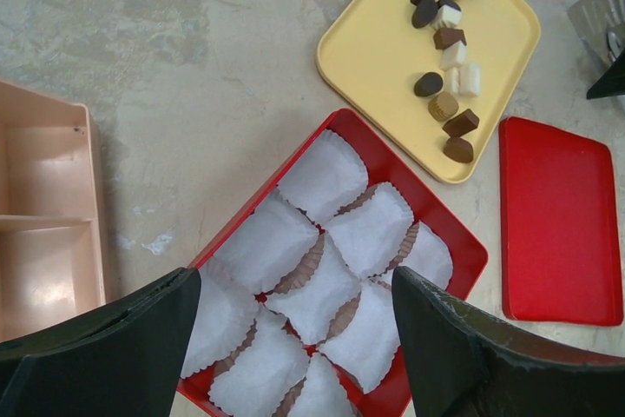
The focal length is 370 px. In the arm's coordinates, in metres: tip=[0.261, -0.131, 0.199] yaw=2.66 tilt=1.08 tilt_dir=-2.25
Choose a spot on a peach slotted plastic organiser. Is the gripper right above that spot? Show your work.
Peach slotted plastic organiser: pixel (23, 255)
Where the gripper would land: (229, 284)
Offset right in the image ≈ -0.140 m
Offset up in the image ≈ 0.017 m
Image right, in the arm's axes = (cos(yaw), sin(yaw)) = (cos(2.66), sin(2.66)) = (-0.886, 0.463)
Image up, in the arm's axes = (-sin(yaw), cos(yaw)) = (-0.463, -0.886)
Move = offset right · image right + offset up · image up = -0.140 · (-0.886, 0.463) + 0.017 · (-0.463, -0.886) = (0.116, -0.080) m
Goal = tip + move = (0.261, -0.131) + (0.116, -0.080) = (0.377, -0.211) m
Distance to move = √(0.116² + (-0.080)²) = 0.141 m
Lined up (within 0.02 m)? 0.141 ≥ 0.02, so no
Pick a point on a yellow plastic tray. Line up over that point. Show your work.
Yellow plastic tray: pixel (376, 54)
Where the gripper would land: (229, 284)
Offset right in the image ≈ 0.147 m
Offset up in the image ≈ 0.250 m
Image right, in the arm's axes = (cos(yaw), sin(yaw)) = (cos(2.66), sin(2.66)) = (-0.886, 0.463)
Image up, in the arm's axes = (-sin(yaw), cos(yaw)) = (-0.463, -0.886)
Move = offset right · image right + offset up · image up = 0.147 · (-0.886, 0.463) + 0.250 · (-0.463, -0.886) = (-0.246, -0.153) m
Goal = tip + move = (0.261, -0.131) + (-0.246, -0.153) = (0.015, -0.284) m
Distance to move = √((-0.246)² + (-0.153)²) = 0.290 m
Lined up before moving (within 0.02 m)? 0.290 ≥ 0.02, so no
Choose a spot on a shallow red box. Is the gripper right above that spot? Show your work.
Shallow red box: pixel (455, 234)
Where the gripper would land: (229, 284)
Offset right in the image ≈ 0.207 m
Offset up in the image ≈ 0.049 m
Image right, in the arm's axes = (cos(yaw), sin(yaw)) = (cos(2.66), sin(2.66)) = (-0.886, 0.463)
Image up, in the arm's axes = (-sin(yaw), cos(yaw)) = (-0.463, -0.886)
Move = offset right · image right + offset up · image up = 0.207 · (-0.886, 0.463) + 0.049 · (-0.463, -0.886) = (-0.206, 0.052) m
Goal = tip + move = (0.261, -0.131) + (-0.206, 0.052) = (0.055, -0.079) m
Distance to move = √((-0.206)² + 0.052²) = 0.212 m
Lined up (within 0.02 m)? 0.212 ≥ 0.02, so no
